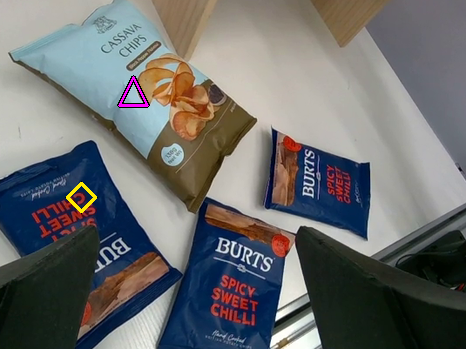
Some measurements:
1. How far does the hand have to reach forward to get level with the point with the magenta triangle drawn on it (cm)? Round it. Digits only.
25
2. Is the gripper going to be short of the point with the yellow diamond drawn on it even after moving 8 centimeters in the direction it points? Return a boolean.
True
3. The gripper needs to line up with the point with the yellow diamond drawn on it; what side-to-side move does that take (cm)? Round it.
13 to the left
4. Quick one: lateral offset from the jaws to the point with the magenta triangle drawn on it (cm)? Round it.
8 to the left
